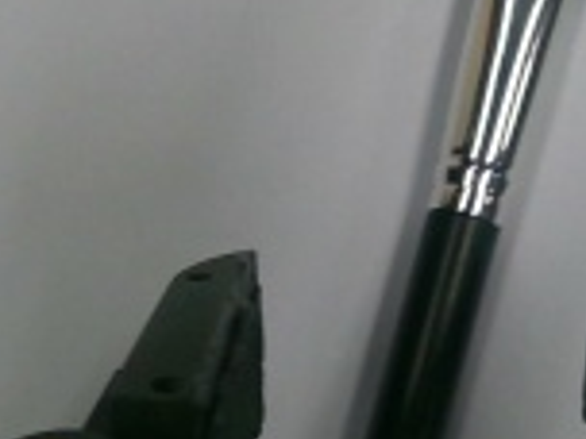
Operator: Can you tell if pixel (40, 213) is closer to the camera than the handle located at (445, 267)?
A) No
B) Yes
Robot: A) No
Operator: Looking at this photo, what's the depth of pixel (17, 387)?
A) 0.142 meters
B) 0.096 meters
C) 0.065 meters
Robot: A) 0.142 meters
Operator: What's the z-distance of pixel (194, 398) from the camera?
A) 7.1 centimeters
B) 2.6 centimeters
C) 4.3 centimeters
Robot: A) 7.1 centimeters
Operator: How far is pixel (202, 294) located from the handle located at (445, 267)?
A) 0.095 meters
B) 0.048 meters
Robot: B) 0.048 meters
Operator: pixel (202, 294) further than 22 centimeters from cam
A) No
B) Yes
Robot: A) No
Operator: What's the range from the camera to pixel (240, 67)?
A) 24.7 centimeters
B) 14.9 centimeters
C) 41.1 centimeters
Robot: B) 14.9 centimeters
